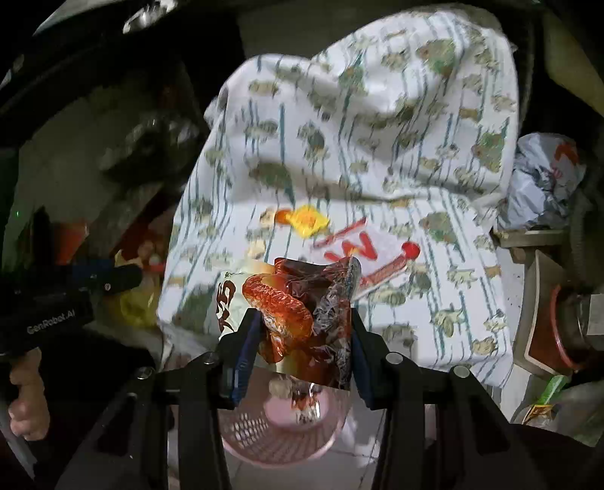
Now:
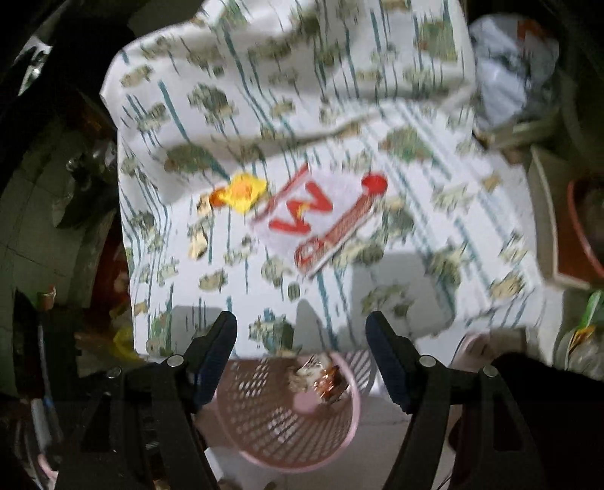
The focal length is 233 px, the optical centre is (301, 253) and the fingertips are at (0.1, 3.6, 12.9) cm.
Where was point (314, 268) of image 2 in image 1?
[355, 297]
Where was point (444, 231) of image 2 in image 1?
[450, 297]
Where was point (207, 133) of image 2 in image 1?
[301, 164]
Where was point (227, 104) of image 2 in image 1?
[323, 147]
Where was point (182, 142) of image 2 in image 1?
[277, 161]
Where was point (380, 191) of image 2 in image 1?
[413, 256]
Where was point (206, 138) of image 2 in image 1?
[298, 167]
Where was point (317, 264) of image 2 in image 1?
[357, 295]
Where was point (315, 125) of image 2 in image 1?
[377, 189]
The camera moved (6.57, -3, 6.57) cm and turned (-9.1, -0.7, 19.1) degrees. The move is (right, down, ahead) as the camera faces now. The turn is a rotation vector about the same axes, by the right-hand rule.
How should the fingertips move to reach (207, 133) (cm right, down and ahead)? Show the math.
Same point in image 1: (301, 164)
Lens distortion: too large to triangulate
Depth by eye ≈ 24.1 cm
Right of the camera ≈ -11.5 cm
Down from the camera ≈ -14.7 cm
From the fingertips = (right, down, depth) - fingertips = (-11.5, -14.7, 24.1) - (0.1, 3.6, 12.9) = (-11.6, -18.3, 11.2) cm
Is that point where the fingertips would close? no
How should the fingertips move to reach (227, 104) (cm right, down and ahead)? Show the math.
Same point in image 1: (323, 147)
Lens distortion: too large to triangulate
Depth by eye ≈ 23.2 cm
Right of the camera ≈ -9.2 cm
Down from the camera ≈ -18.4 cm
From the fingertips = (right, down, depth) - fingertips = (-9.2, -18.4, 23.2) - (0.1, 3.6, 12.9) = (-9.3, -22.0, 10.3) cm
Is that point where the fingertips would close? no
